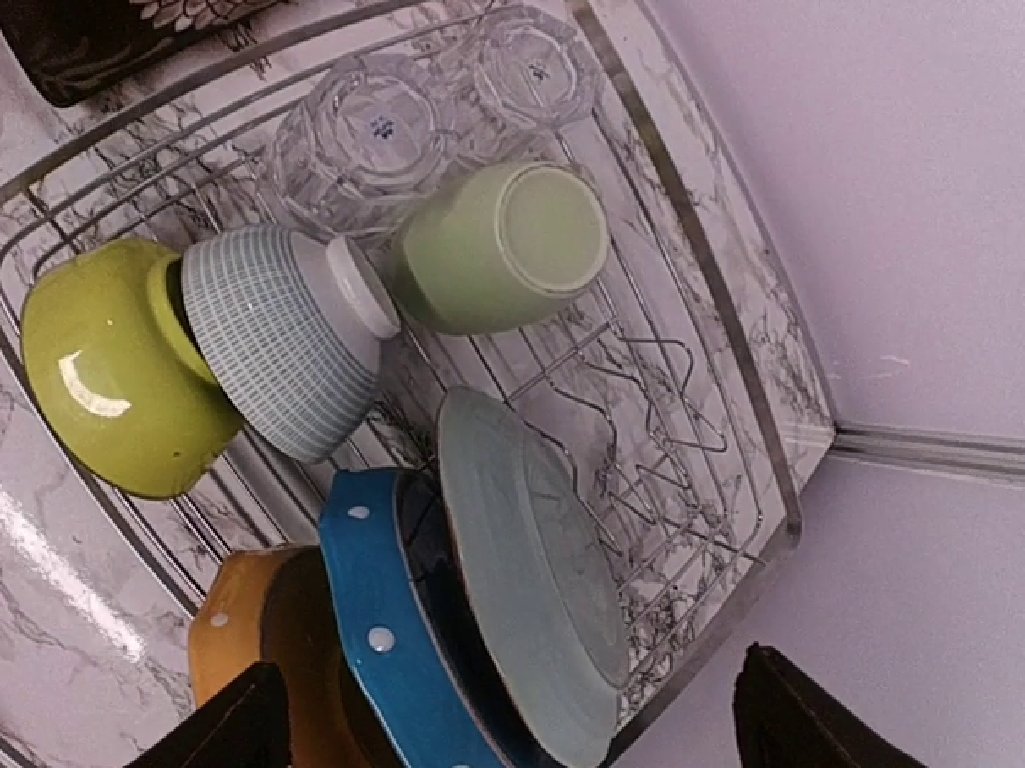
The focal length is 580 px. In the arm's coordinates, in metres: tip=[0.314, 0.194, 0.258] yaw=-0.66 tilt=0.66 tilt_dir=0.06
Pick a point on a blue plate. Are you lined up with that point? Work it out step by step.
Blue plate: at (372, 643)
Spot straight below the gripper: (343, 540)
Offset right in the image ≈ 0.000 m
Offset up in the image ≈ -0.026 m
Image right, in the arm's axes = (cos(yaw), sin(yaw)) = (cos(-0.66), sin(-0.66)) = (0.790, -0.613)
Image up, in the arm's axes = (-sin(yaw), cos(yaw)) = (0.613, 0.790)
Move = offset right × image right + offset up × image up = 0.000 × (0.790, -0.613) + (-0.026) × (0.613, 0.790) = (-0.016, -0.021) m
Target = tip + move = (0.314, 0.194) + (-0.016, -0.021) = (0.298, 0.173) m
Distance to move = √((-0.016)² + (-0.021)²) = 0.026 m
Lined up (within 0.02 m)? 0.026 ≥ 0.02, so no
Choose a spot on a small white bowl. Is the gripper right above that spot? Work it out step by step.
Small white bowl: at (279, 339)
Spot straight below the gripper: (343, 540)
Offset right in the image ≈ -0.016 m
Offset up in the image ≈ 0.069 m
Image right, in the arm's axes = (cos(yaw), sin(yaw)) = (cos(-0.66), sin(-0.66)) = (0.790, -0.613)
Image up, in the arm's axes = (-sin(yaw), cos(yaw)) = (0.613, 0.790)
Move = offset right × image right + offset up × image up = -0.016 × (0.790, -0.613) + 0.069 × (0.613, 0.790) = (0.030, 0.064) m
Target = tip + move = (0.314, 0.194) + (0.030, 0.064) = (0.344, 0.258) m
Distance to move = √(0.030² + 0.064²) = 0.071 m
Lined up (within 0.02 m)? 0.071 ≥ 0.02, so no
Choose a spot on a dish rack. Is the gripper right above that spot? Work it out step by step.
Dish rack: at (724, 347)
Spot straight below the gripper: (343, 540)
Offset right in the image ≈ 0.359 m
Offset up in the image ≈ 0.079 m
Image right, in the arm's axes = (cos(yaw), sin(yaw)) = (cos(-0.66), sin(-0.66)) = (0.790, -0.613)
Image up, in the arm's axes = (-sin(yaw), cos(yaw)) = (0.613, 0.790)
Move = offset right × image right + offset up × image up = 0.359 × (0.790, -0.613) + 0.079 × (0.613, 0.790) = (0.332, -0.158) m
Target = tip + move = (0.314, 0.194) + (0.332, -0.158) = (0.646, 0.036) m
Distance to move = √(0.332² + (-0.158)²) = 0.368 m
Lined up (within 0.02 m)? 0.368 ≥ 0.02, so no
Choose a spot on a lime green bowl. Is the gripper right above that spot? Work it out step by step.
Lime green bowl: at (110, 373)
Spot straight below the gripper: (343, 540)
Offset right in the image ≈ -0.077 m
Offset up in the image ≈ 0.058 m
Image right, in the arm's axes = (cos(yaw), sin(yaw)) = (cos(-0.66), sin(-0.66)) = (0.790, -0.613)
Image up, in the arm's axes = (-sin(yaw), cos(yaw)) = (0.613, 0.790)
Move = offset right × image right + offset up × image up = -0.077 × (0.790, -0.613) + 0.058 × (0.613, 0.790) = (-0.025, 0.093) m
Target = tip + move = (0.314, 0.194) + (-0.025, 0.093) = (0.289, 0.287) m
Distance to move = √((-0.025)² + 0.093²) = 0.096 m
Lined up (within 0.02 m)? 0.096 ≥ 0.02, so no
